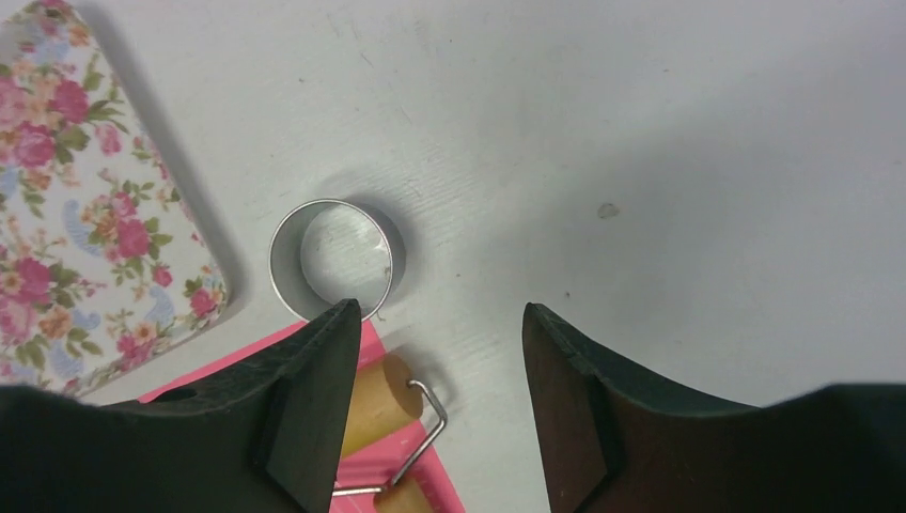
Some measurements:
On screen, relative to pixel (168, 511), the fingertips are higher.
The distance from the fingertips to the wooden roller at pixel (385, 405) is 12.0 cm.
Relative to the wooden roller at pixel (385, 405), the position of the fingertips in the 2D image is higher.
